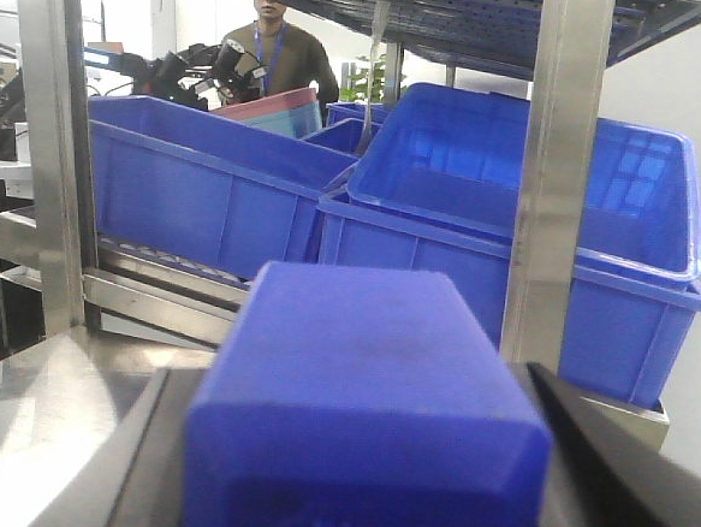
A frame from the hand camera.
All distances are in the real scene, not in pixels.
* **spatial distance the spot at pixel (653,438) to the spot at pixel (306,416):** 29 inches
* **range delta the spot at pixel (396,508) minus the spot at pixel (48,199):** -28 inches
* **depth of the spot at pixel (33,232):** 35 inches
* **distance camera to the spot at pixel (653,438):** 27 inches
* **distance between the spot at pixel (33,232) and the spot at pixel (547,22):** 30 inches
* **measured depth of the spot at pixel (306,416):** 3 inches
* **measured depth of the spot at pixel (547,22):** 22 inches
